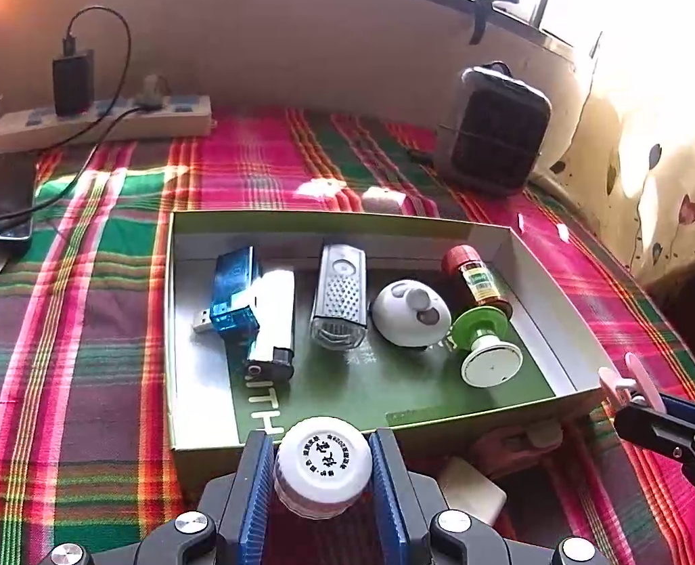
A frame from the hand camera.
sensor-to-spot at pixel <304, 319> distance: 8.9 inches
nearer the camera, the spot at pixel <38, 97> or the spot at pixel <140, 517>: The spot at pixel <140, 517>
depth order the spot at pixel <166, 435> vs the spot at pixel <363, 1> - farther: The spot at pixel <363, 1>
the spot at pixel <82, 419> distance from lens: 5.9 inches
